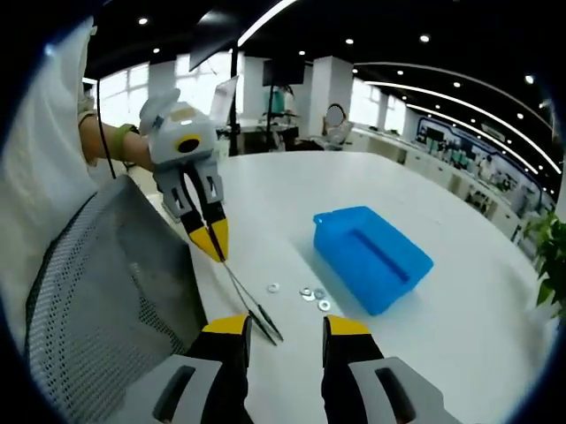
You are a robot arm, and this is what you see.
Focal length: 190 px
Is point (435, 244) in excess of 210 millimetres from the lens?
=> Yes.
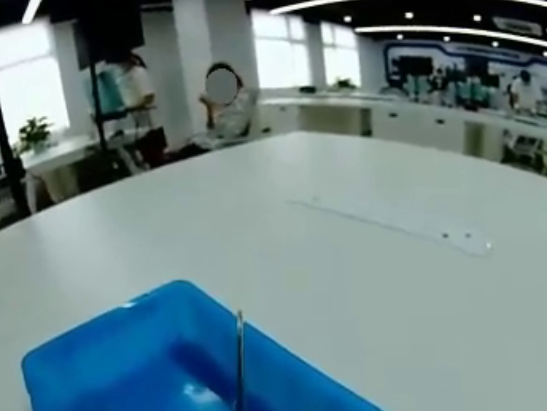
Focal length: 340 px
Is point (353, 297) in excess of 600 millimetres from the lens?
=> No.
